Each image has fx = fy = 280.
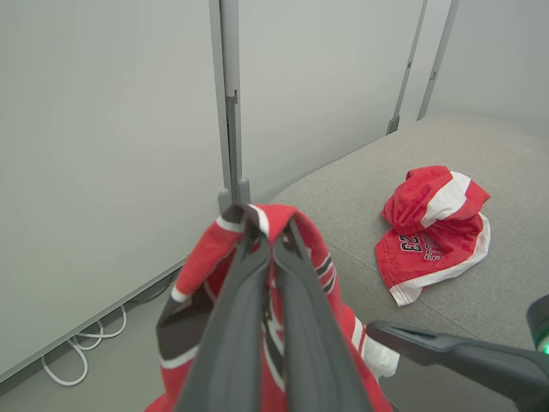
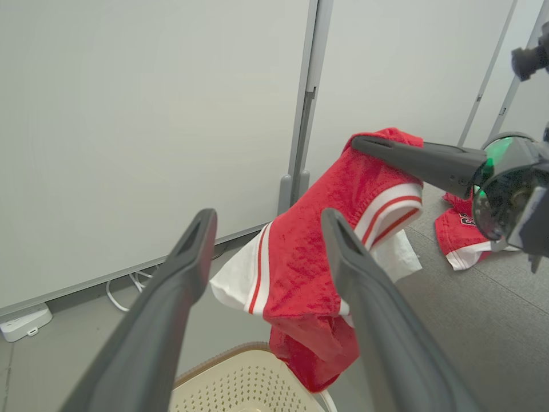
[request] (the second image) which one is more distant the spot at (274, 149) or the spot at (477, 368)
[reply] spot at (274, 149)
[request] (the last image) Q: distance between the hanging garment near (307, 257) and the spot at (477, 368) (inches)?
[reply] 15.1
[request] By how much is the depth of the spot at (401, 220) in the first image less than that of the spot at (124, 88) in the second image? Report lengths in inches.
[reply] 3.6
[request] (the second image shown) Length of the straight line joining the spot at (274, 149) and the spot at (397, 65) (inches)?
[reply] 20.8
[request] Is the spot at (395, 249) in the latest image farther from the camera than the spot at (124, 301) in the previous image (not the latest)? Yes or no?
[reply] No
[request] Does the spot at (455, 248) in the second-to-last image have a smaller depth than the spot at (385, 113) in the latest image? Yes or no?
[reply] Yes
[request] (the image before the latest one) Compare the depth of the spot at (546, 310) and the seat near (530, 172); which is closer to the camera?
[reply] spot at (546, 310)
